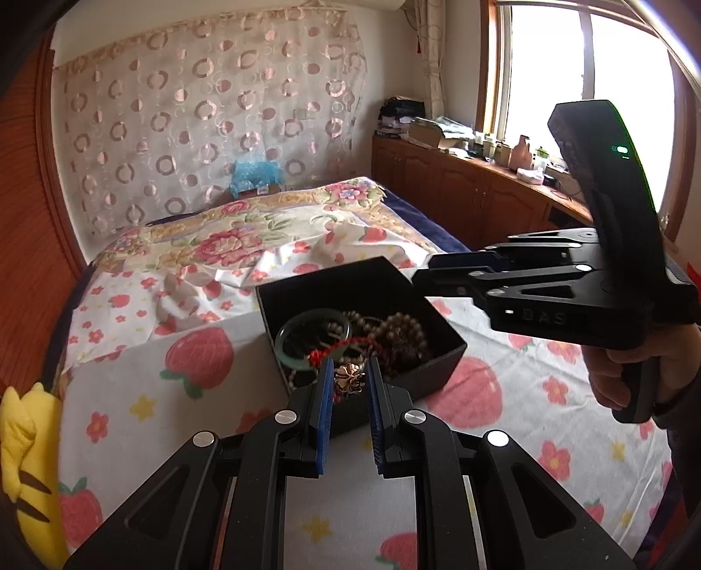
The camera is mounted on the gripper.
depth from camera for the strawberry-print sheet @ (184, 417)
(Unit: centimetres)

The depth is 17.9 cm.

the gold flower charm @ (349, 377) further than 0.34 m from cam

no

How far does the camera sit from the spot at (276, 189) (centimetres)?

That's 170.4 cm.

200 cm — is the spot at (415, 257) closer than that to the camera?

yes

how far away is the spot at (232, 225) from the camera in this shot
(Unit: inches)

Depth: 41.2 in.

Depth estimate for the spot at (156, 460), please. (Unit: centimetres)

It's 14.4 cm away.

